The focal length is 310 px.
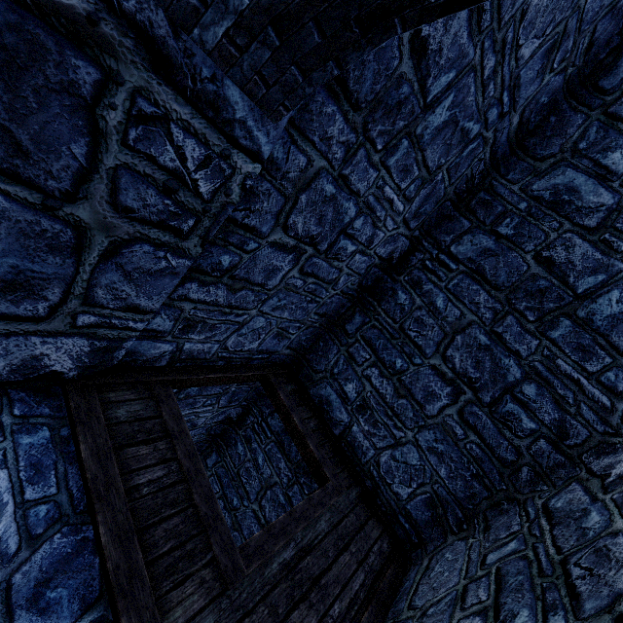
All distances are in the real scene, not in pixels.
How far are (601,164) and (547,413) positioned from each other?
2.73 metres

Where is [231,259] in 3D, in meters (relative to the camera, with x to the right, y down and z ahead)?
(-0.67, -0.44, 2.60)

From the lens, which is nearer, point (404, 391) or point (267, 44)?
point (267, 44)

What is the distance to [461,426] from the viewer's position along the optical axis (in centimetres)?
369

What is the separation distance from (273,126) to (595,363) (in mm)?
3724

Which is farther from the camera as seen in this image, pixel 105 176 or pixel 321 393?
pixel 321 393

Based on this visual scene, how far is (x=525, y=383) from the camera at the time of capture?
11.2 feet

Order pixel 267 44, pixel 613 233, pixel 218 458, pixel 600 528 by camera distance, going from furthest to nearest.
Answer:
1. pixel 218 458
2. pixel 613 233
3. pixel 600 528
4. pixel 267 44

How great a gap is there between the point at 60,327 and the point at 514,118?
182 inches

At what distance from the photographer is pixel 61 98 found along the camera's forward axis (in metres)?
1.23

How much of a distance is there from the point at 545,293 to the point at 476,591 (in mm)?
2886

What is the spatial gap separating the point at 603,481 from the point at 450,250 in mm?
2701

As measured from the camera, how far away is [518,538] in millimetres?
2621

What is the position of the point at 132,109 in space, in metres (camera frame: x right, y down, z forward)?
(-0.79, -0.89, 1.38)

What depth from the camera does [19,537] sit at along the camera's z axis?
172cm

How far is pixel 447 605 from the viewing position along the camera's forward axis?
96.3 inches

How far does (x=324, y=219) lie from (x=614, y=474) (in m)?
3.20

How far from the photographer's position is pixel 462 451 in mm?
3648

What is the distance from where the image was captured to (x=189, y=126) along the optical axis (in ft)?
5.09

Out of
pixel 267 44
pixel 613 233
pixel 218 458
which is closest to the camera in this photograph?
pixel 267 44

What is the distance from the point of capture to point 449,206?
13.1ft

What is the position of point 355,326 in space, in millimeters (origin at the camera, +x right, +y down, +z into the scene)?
(653, 222, 4590)
